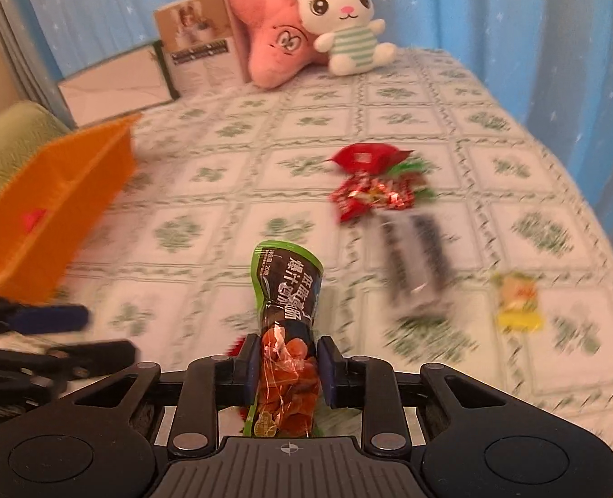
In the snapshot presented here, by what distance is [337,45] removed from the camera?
0.441m

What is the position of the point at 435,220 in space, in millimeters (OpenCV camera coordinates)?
(98, -22, 243)

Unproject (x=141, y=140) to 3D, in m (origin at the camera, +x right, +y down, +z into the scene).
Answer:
(-0.244, -0.166, 0.446)

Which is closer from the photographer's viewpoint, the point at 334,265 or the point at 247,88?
the point at 334,265

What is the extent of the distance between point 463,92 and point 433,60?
0.593ft

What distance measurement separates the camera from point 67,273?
0.894 ft

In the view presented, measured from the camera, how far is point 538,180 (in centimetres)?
25.6

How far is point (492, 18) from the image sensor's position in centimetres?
50.8

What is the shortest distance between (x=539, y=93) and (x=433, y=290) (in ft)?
2.345

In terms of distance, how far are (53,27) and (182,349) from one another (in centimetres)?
145.1

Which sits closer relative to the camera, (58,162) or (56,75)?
(58,162)

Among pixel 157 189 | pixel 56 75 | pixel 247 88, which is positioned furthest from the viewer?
pixel 56 75

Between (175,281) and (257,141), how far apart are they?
7.68 inches

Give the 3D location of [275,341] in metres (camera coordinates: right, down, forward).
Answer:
(-0.012, 0.036, 0.127)

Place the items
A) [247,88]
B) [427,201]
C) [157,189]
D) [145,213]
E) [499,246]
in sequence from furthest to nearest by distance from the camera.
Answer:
1. [247,88]
2. [157,189]
3. [145,213]
4. [427,201]
5. [499,246]

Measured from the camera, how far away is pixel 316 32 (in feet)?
1.454

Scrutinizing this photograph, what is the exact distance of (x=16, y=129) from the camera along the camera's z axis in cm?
93.9

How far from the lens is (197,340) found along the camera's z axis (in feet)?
0.664

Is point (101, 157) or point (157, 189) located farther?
point (157, 189)

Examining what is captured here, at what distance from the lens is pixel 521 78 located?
57.7cm

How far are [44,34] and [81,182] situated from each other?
130.3 cm

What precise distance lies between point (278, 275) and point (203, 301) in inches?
3.74

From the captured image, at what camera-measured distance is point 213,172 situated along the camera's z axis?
0.338m
